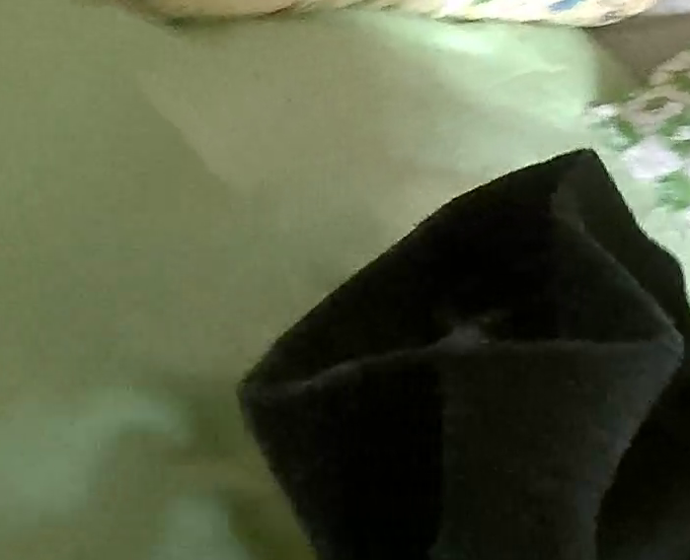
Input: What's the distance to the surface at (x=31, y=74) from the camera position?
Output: 166 mm.
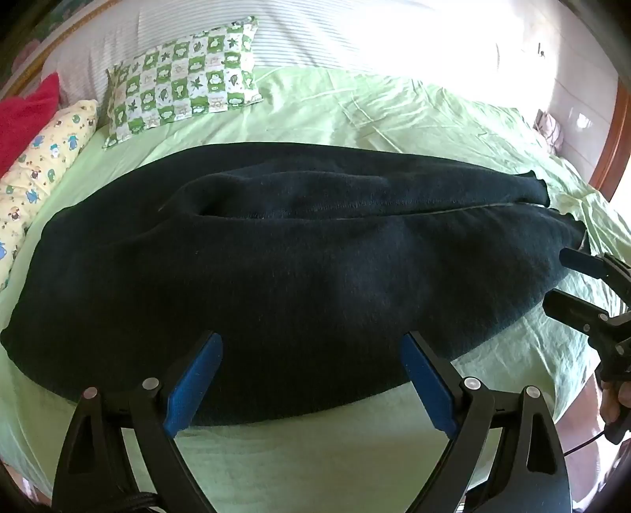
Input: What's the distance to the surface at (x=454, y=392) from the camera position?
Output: 63 mm.
